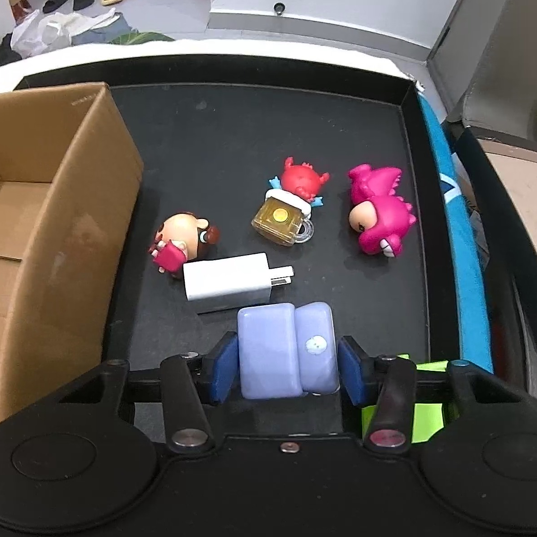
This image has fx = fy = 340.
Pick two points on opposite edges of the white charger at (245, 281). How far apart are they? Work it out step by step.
Physical size ≈ 6.4 cm
Endpoints: (184, 290), (293, 274)
Apparent size = √((293 - 184)² + (290 - 274)²) = 110 px
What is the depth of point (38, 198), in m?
0.211
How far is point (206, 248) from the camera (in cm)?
20.7
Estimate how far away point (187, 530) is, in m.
0.035
